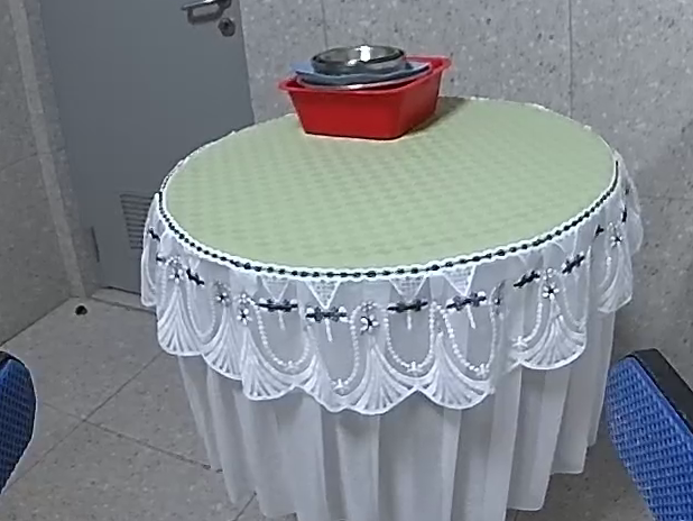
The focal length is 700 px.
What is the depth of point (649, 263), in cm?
150.0
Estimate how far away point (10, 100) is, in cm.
215.9
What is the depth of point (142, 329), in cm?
218.8
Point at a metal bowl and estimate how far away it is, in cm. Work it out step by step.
Location: (344, 58)
Edge pixels: (312, 65), (403, 55)
Span in the image = √((403 - 312)² + (65 - 55)²) = 92 px
Actual span ≈ 13.5 cm
Distance = focal length × actual span / span in the image = 700 × 13.5 / 92 = 102.7 cm
